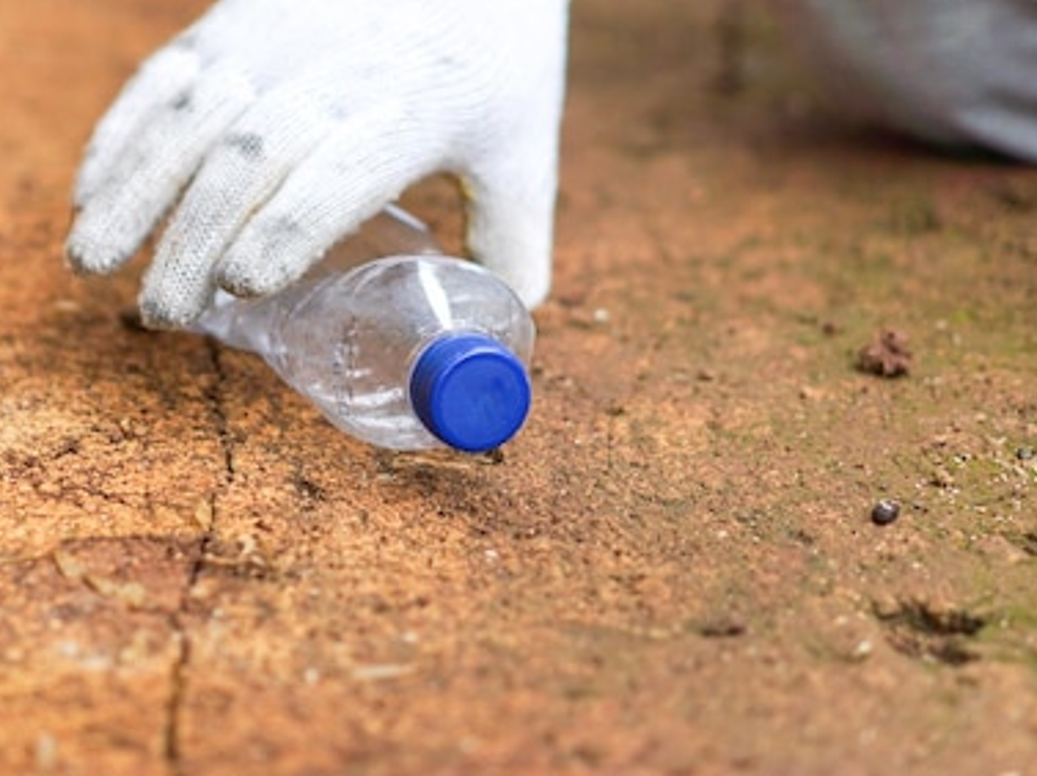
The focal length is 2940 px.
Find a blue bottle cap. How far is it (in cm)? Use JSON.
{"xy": [471, 392], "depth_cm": 70.9}
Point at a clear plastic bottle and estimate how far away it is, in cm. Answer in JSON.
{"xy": [394, 339], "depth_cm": 76.0}
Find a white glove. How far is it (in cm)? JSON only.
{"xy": [353, 92], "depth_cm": 78.6}
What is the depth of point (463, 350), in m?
0.71
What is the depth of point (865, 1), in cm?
95.1
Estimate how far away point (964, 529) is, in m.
0.74
